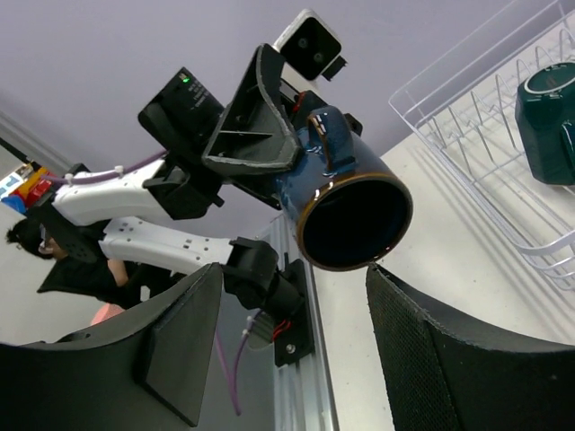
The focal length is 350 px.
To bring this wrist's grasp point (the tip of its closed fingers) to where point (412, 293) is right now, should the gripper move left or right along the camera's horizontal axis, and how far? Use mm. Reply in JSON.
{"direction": "right", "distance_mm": 37}

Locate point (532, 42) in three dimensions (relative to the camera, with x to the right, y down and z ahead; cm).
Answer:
(41.1, -30.9, 60.4)

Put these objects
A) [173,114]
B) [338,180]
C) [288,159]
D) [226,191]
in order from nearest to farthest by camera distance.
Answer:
[338,180] < [288,159] < [173,114] < [226,191]

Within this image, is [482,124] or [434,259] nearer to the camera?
[434,259]

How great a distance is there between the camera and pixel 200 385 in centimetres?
11.8

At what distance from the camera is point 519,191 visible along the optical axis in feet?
1.432

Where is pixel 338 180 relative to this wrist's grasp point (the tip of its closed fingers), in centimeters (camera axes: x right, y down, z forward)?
(2.1, -3.6, 1.0)

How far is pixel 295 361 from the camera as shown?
0.508 metres

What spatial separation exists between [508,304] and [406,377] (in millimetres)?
330

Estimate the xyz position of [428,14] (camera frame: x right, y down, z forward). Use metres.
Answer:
(0.230, -0.357, 0.604)

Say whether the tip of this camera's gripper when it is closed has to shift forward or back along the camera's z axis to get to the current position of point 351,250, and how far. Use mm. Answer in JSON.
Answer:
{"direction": "forward", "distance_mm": 44}

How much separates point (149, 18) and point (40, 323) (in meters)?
2.085

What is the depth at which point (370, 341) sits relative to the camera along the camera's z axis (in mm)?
448

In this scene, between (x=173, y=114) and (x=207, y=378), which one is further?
(x=207, y=378)

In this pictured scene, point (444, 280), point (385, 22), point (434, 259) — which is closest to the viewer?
point (444, 280)

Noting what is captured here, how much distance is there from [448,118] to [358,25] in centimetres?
23.1

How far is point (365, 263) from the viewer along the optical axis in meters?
0.188

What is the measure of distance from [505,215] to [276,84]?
34.5 cm

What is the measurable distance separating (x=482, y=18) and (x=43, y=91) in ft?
2.620

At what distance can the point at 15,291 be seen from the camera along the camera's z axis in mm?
2029

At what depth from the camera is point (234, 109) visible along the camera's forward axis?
238 mm

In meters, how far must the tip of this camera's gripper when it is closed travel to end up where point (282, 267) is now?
0.526

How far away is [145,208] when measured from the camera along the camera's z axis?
1.411 feet

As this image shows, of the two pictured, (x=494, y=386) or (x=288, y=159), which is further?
(x=288, y=159)

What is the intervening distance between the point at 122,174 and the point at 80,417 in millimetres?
420

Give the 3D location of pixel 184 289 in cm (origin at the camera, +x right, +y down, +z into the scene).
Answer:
(-3.4, 2.1, 11.0)

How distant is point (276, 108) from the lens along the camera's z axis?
0.700ft
